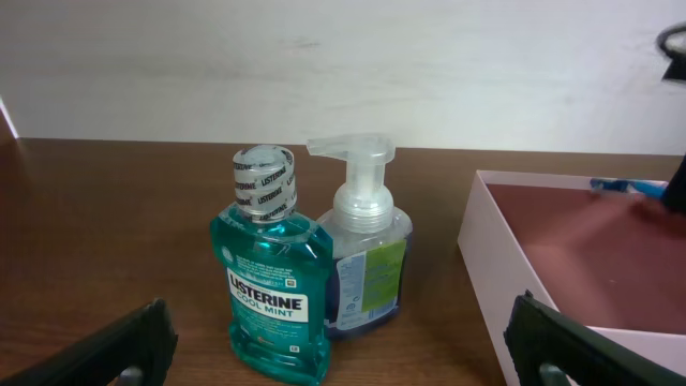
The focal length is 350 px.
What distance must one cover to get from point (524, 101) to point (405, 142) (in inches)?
8.32

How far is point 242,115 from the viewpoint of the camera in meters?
0.594

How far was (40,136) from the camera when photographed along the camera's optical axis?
1.997ft

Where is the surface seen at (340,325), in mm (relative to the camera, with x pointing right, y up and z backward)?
(-3, -104, -274)

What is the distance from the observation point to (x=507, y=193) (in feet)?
1.161

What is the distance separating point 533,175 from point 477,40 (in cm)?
29.8

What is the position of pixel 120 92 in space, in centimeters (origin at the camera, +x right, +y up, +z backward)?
(-37.0, 16.7, -57.0)

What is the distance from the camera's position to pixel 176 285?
0.331 meters

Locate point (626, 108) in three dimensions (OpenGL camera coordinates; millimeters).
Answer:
(490, 147, -597)

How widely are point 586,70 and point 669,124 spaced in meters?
0.201

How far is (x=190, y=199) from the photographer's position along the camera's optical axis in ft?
1.498

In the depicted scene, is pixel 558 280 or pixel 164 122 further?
pixel 164 122

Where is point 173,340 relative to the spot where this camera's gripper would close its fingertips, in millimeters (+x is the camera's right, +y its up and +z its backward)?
(-47, -7, -1)

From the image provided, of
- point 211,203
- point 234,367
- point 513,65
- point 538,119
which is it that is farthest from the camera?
point 538,119

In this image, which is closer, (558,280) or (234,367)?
(234,367)

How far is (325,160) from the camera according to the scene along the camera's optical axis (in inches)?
22.41

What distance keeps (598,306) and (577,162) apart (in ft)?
1.167

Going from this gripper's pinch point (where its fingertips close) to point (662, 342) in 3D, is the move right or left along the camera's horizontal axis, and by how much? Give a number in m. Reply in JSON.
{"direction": "right", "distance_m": 0.171}

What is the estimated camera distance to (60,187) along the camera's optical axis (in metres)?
0.476

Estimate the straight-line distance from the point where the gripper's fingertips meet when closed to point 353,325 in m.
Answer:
0.197

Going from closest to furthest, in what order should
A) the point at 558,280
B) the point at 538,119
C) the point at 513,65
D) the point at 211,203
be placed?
the point at 558,280 → the point at 211,203 → the point at 513,65 → the point at 538,119

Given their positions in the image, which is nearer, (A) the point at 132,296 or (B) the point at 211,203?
(A) the point at 132,296

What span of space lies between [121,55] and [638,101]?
85.8 cm

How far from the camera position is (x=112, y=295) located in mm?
318

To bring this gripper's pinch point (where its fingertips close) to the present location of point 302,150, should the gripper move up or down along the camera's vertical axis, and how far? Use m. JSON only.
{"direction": "up", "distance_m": 0.108}

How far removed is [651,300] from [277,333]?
1.165 feet

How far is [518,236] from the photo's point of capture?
0.388m
